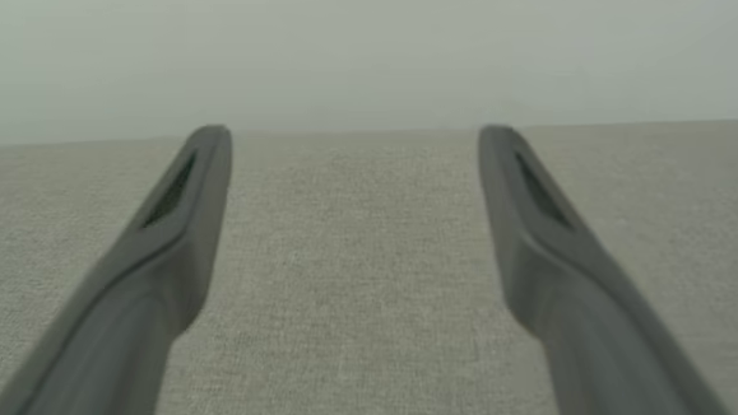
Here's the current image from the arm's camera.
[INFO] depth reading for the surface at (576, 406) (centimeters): 7.5
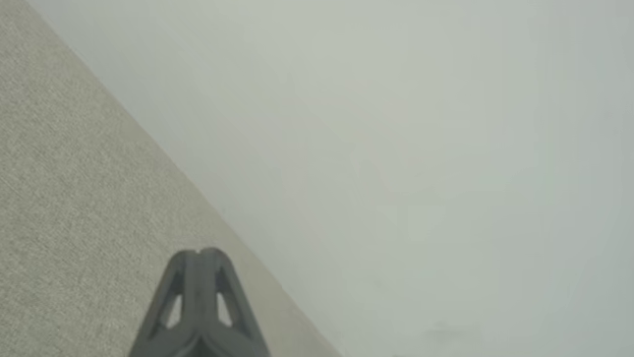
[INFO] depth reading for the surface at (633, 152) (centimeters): 74.9
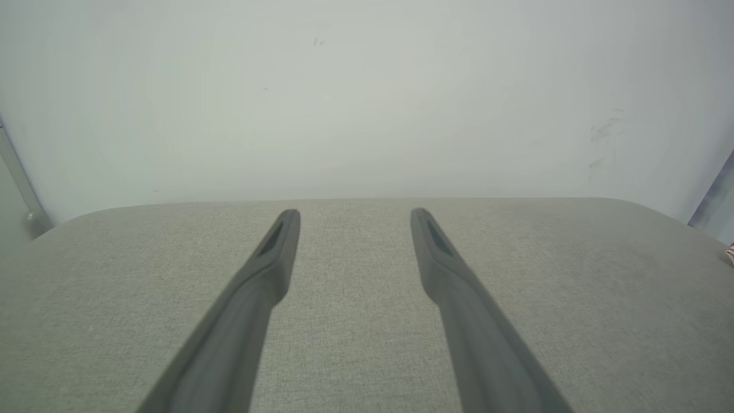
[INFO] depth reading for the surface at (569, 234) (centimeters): 41.2
